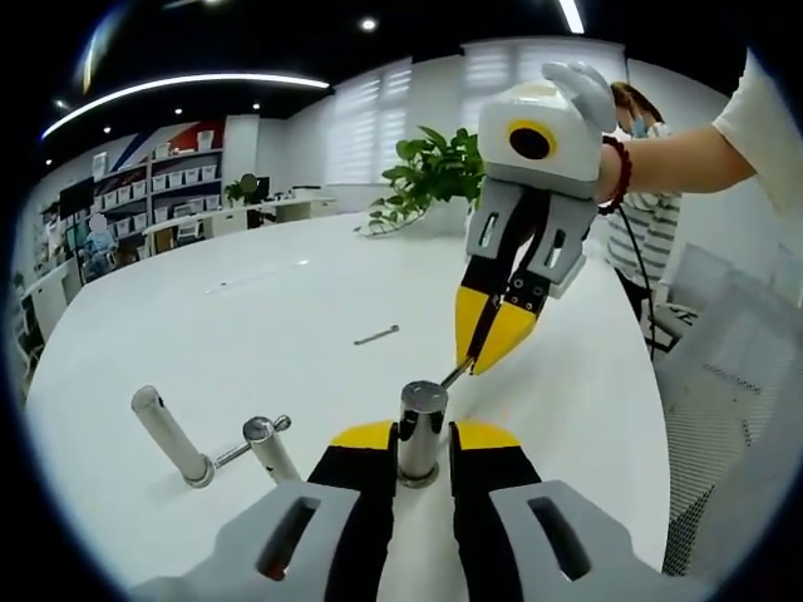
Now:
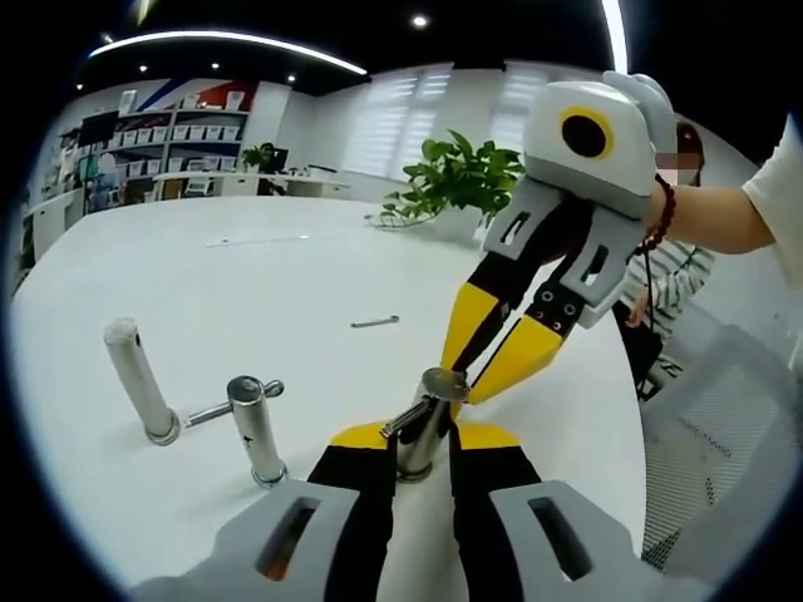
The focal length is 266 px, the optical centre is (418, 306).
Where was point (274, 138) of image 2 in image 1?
[252, 168]
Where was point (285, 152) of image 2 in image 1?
[266, 179]
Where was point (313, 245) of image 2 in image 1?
[307, 269]
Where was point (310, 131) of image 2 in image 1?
[286, 153]
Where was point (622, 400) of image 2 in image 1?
[632, 364]
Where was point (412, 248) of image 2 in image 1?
[405, 252]
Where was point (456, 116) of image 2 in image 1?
[425, 108]
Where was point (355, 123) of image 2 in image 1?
[329, 136]
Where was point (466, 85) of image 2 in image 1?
[428, 77]
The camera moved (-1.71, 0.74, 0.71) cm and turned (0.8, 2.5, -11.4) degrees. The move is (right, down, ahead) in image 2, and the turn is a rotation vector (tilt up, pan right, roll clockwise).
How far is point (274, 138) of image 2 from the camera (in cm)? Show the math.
Same point in image 1: (252, 168)
Lens distortion: too large to triangulate
Depth by eye ≈ 381.0 cm
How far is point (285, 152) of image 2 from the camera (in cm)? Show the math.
Same point in image 1: (266, 179)
Lens distortion: too large to triangulate
Depth by eye ≈ 292.4 cm
